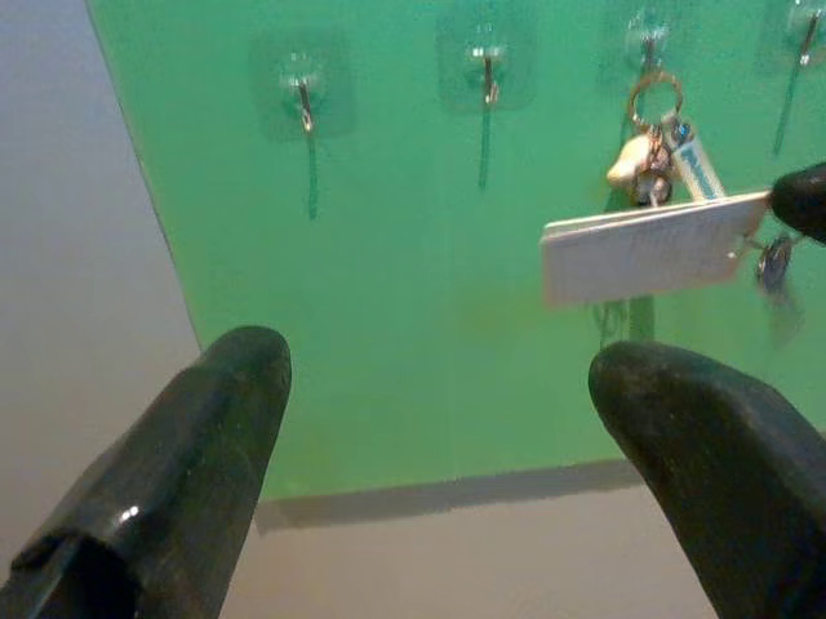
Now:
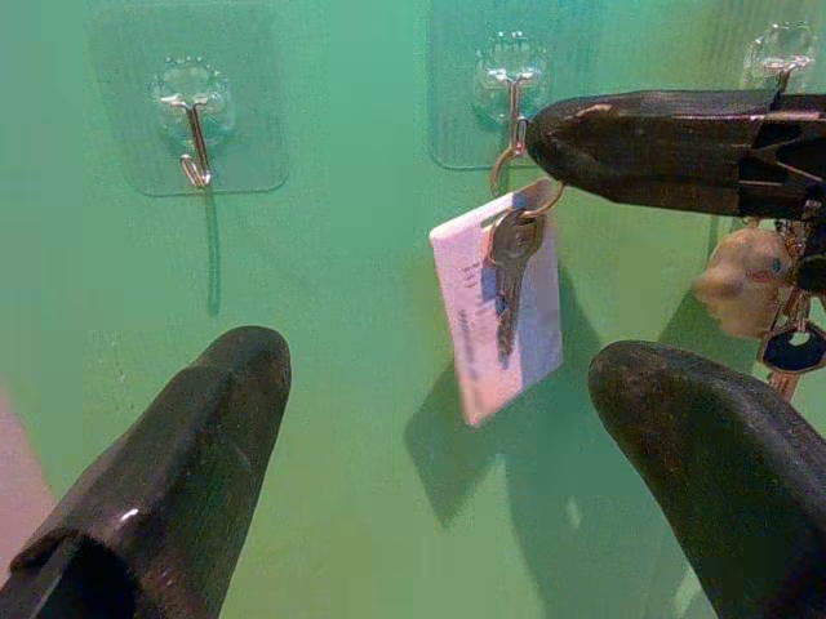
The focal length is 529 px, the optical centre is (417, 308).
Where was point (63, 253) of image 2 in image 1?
[223, 181]
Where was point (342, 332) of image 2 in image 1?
[392, 224]
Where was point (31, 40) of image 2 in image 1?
[213, 53]
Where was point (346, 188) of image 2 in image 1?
[392, 129]
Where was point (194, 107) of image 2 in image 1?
[303, 84]
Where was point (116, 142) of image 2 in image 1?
[257, 109]
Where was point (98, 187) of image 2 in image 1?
[245, 137]
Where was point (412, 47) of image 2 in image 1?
[427, 40]
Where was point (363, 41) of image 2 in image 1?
[399, 39]
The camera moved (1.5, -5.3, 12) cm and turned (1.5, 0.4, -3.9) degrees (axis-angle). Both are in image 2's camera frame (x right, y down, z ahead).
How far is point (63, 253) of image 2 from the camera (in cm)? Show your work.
In image 1: (223, 181)
Lens distortion: small
With the camera's turn undone = (223, 181) rotated by (-1.5, -0.4, 3.9) degrees = (229, 182)
Shift in x = 229 - 63 = 166 px
Pixels from centre = 229 - 417 = -188 px
Depth = (focal length * move right - pixels from centre * move ahead) / shift = (529 * 1.5 - (-188) * 12) / 166 = (793.5 - (-2256)) / 166 = 3049.5 / 166 = 18.4 cm
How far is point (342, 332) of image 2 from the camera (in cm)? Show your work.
In image 1: (392, 224)
Lens distortion: small
With the camera's turn undone = (392, 224) rotated by (-1.5, -0.4, 3.9) degrees = (394, 236)
Shift in y = 236 - 332 = -96 px
Pixels from centre = 236 - 308 = -72 px
Depth = (focal length * move down - pixels from centre * move ahead) / shift = (529 * (-5.3) - (-72) * 12) / (-96) = (-2803.7 - (-864)) / (-96) = -1939.7 / (-96) = 20.2 cm
